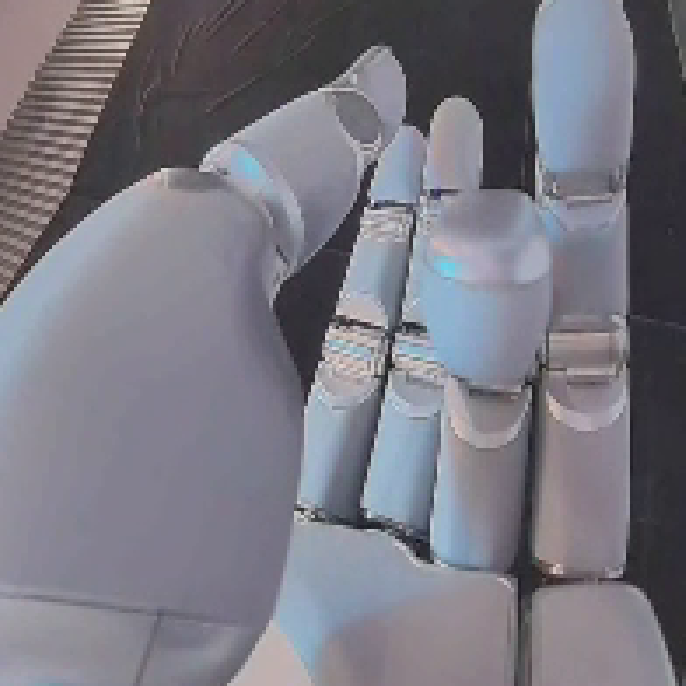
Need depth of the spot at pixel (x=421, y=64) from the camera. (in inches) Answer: about 36.4 in
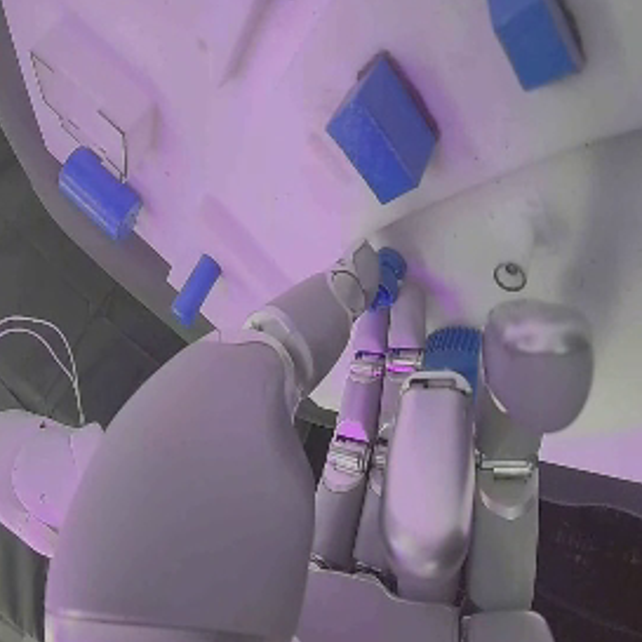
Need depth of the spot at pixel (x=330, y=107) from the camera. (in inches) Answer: about 3.5 in
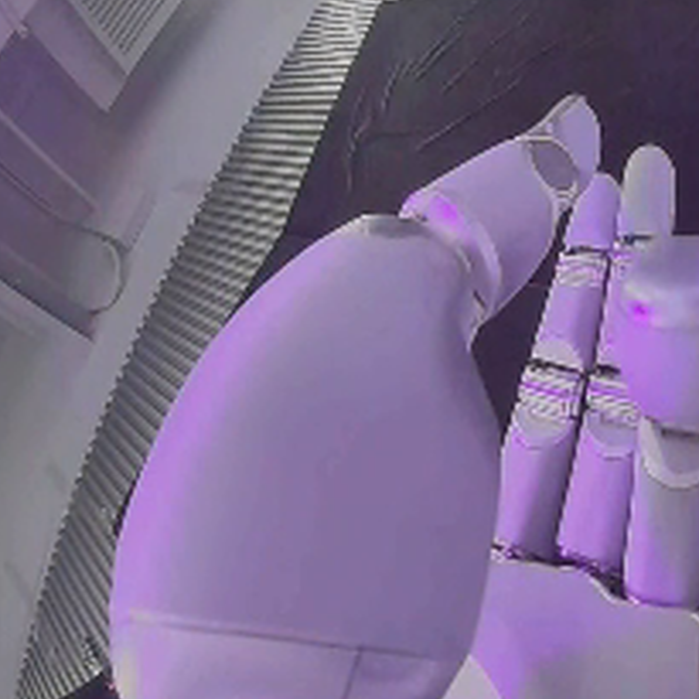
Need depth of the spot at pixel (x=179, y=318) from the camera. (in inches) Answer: about 52.9 in
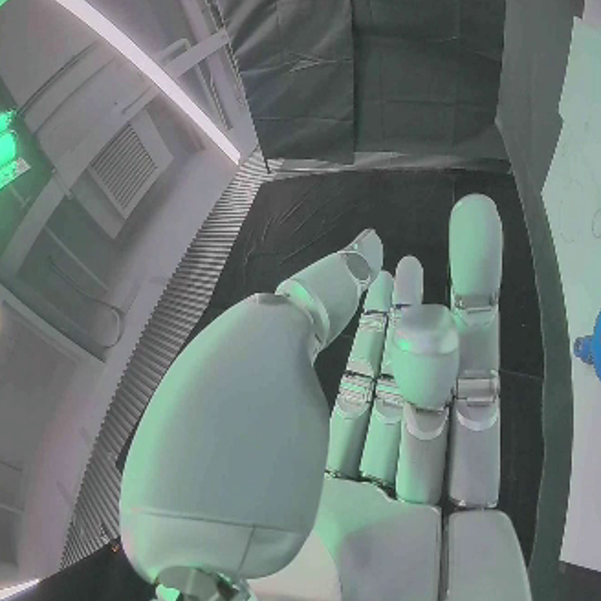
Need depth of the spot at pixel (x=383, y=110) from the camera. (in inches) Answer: about 41.4 in
